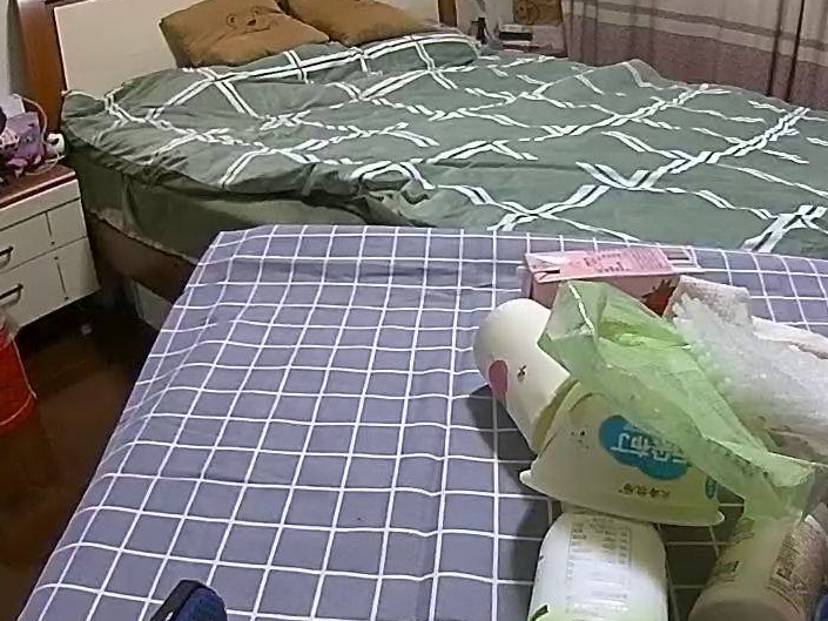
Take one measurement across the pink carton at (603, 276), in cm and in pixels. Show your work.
Physical span ≈ 10.3 cm
Edges: (526, 272), (677, 280)
Span in pixels = √((677 − 526)² + (280 − 272)²) = 151 px
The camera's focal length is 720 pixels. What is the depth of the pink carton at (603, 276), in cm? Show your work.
Distance = focal length × physical span ÷ span in pixels = 720 × 10.3 ÷ 151 = 49.1 cm
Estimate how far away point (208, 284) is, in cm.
52.8
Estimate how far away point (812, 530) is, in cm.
28.3
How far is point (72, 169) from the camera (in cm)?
166.1
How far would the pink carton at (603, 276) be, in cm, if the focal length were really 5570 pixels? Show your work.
Distance = focal length × physical span ÷ span in pixels = 5570 × 10.3 ÷ 151 = 379.9 cm
